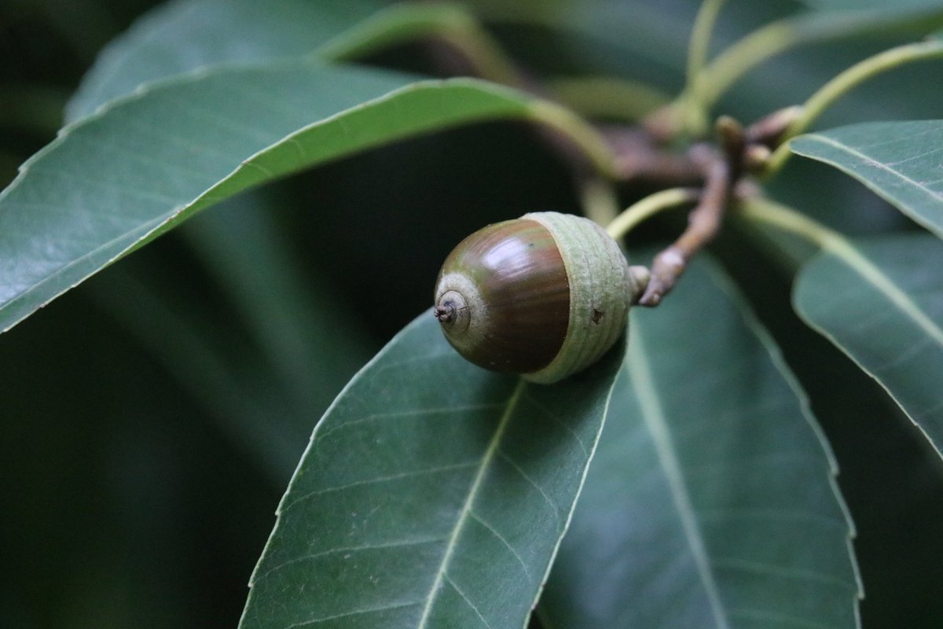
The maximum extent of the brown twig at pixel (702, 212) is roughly 0.02 metres.
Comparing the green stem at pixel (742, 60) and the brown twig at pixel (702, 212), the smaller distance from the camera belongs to the brown twig.
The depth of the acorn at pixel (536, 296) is 0.10 metres.
